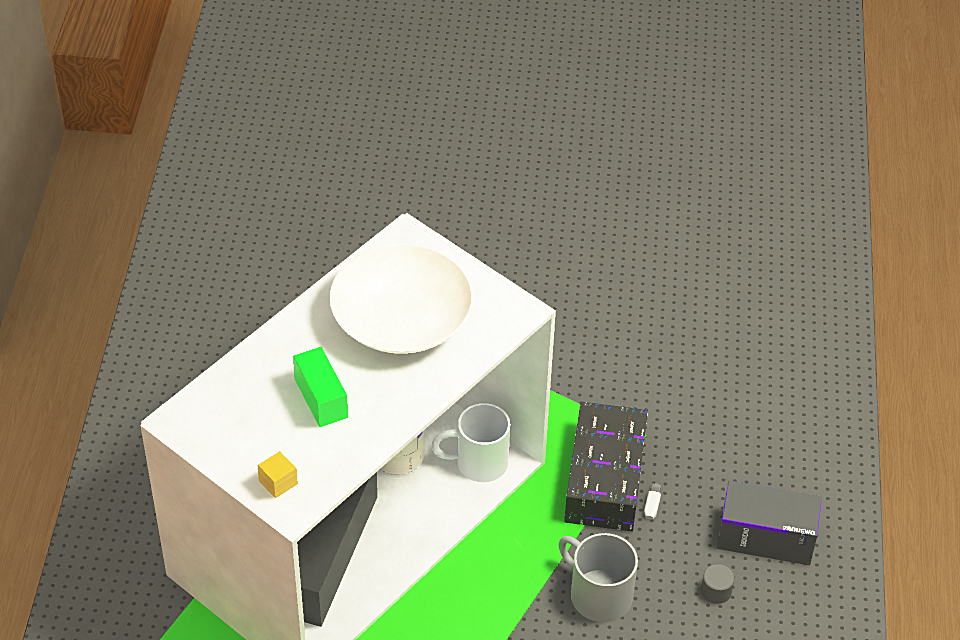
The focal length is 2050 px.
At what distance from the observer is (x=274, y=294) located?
3.08 metres

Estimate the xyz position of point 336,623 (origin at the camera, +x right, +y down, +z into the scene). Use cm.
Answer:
(-18.9, 39.9, 269.6)

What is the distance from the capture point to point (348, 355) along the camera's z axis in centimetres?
258.1

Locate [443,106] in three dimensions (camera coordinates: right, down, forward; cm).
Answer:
(-6.0, -35.0, 335.8)

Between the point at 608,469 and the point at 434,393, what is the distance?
0.36 m

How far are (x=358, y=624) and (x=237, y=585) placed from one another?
0.19 metres

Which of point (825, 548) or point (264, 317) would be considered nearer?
point (825, 548)

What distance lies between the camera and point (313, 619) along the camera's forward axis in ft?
8.80

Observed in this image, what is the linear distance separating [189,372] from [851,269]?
1.01 meters

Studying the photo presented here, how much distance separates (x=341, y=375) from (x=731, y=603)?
0.62m

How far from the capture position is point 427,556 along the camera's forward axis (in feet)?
9.08

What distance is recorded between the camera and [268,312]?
306.0cm

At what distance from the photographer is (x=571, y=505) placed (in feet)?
9.13

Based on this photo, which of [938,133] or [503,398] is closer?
[503,398]

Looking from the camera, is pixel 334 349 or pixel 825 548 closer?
pixel 334 349

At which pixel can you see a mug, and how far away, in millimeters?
(479,442), 2786 millimeters

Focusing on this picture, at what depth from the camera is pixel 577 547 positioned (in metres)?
2.69

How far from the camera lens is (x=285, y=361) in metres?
2.57
